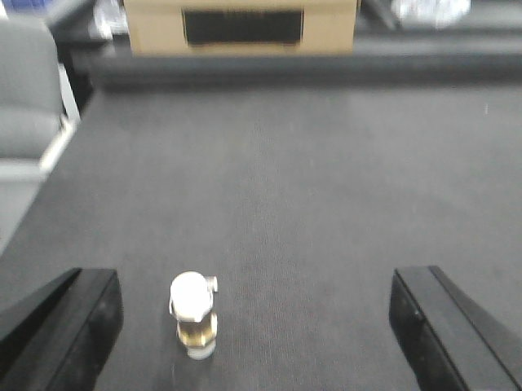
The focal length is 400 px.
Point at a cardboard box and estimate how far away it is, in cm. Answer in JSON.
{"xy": [165, 28], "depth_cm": 84.6}
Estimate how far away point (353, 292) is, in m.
0.479
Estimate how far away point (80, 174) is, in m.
0.666
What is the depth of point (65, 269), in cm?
50.6
